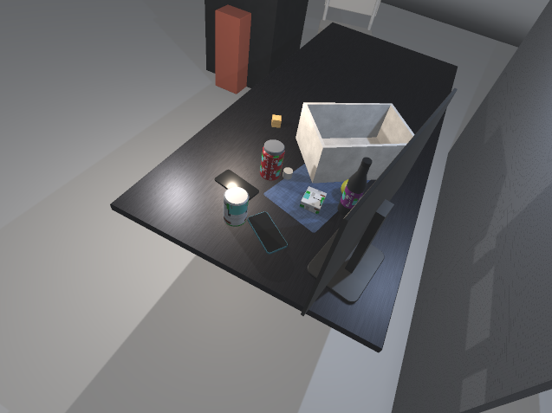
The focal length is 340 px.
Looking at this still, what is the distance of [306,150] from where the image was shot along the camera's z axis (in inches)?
49.49

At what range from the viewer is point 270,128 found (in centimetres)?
139.6

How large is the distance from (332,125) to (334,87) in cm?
44.2

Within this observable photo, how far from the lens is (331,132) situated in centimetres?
137.9

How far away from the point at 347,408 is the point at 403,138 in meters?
1.07

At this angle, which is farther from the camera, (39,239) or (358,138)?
(39,239)

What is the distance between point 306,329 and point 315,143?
843 mm

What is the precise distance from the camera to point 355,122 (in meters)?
1.36

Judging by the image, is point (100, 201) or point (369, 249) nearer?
point (369, 249)

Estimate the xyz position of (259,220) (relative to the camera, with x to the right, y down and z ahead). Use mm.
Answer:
(-51, 43, 1071)

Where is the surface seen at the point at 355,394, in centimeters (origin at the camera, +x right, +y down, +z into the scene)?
(32.2, 75.3, 136.3)

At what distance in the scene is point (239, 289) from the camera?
158.9 centimetres

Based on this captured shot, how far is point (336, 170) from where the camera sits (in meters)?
1.19

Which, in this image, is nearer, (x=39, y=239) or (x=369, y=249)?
(x=369, y=249)

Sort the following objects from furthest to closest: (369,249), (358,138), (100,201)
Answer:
1. (100,201)
2. (358,138)
3. (369,249)

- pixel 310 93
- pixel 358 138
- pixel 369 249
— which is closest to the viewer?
pixel 369 249

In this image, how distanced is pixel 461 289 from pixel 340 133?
751 mm

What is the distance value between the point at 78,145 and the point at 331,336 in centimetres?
179.3

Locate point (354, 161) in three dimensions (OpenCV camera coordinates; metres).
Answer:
(0.281, -0.160, 1.172)

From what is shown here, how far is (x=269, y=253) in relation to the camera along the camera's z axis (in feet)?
3.28

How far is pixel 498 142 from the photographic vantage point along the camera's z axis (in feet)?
4.88

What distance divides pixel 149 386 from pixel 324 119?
121.4 centimetres

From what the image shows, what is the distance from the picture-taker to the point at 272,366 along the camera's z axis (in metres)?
1.39
